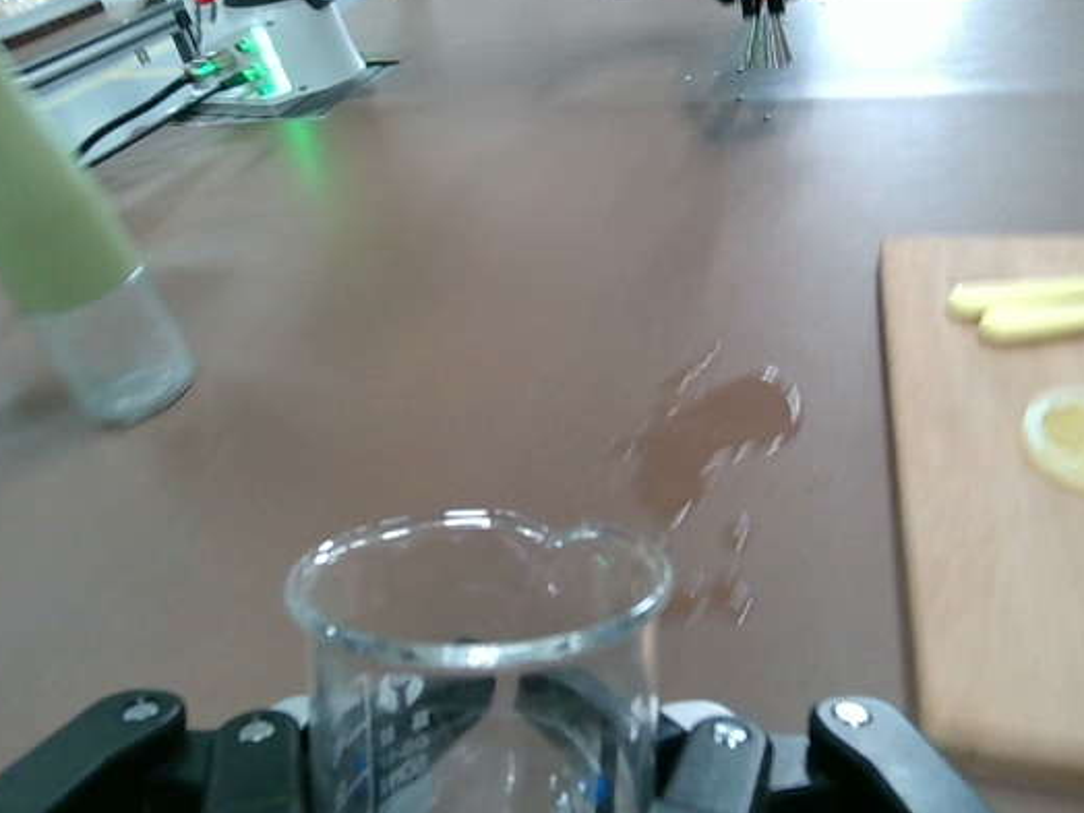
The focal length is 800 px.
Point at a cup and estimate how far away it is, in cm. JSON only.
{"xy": [433, 764], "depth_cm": 10.2}
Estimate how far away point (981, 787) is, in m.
0.26
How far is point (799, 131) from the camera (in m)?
0.69
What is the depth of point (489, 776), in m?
0.10
